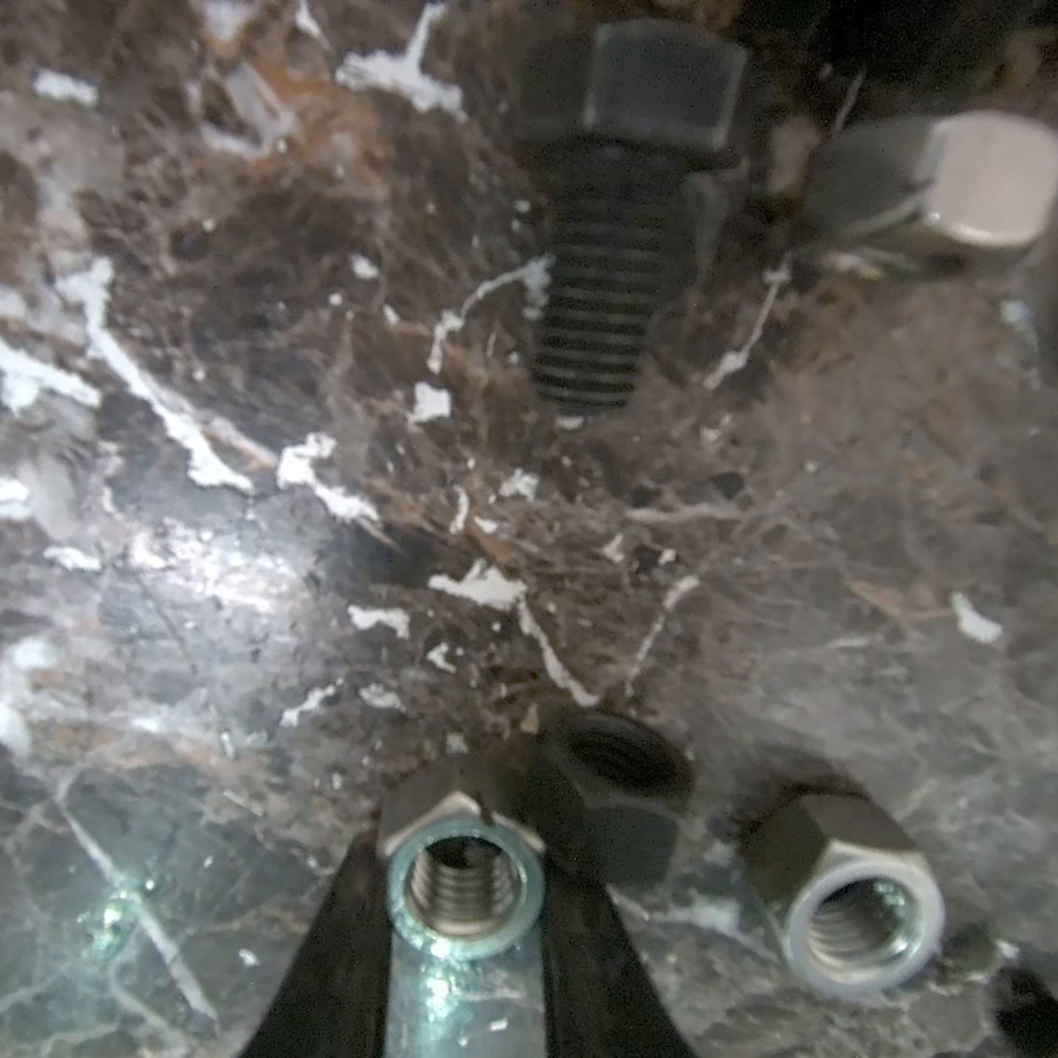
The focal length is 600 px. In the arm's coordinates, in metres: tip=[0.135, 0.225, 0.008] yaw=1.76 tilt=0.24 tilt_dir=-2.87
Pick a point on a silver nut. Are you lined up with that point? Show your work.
Silver nut: at (463, 893)
Spot straight below the gripper: (469, 864)
Gap right in the image: about -0.001 m
Gap up in the image: about 0.000 m
Image right, in the arm's axes = (cos(yaw), sin(yaw)) = (cos(1.76), sin(1.76)) = (-0.188, 0.982)
Image up, in the arm's axes = (-sin(yaw), cos(yaw)) = (-0.982, -0.188)
Move = gap right * image right + gap up * image up = -0.001 * (-0.188, 0.982) + 0.000 * (-0.982, -0.188) = (0.000, -0.001) m
Target = tip + move = (0.135, 0.225) + (0.000, -0.001) = (0.135, 0.224) m
Distance to move = sqrt(0.000^2 + (-0.001)^2) = 0.001 m
Lined up (within 0.02 m)? 0.001 < 0.02, so yes
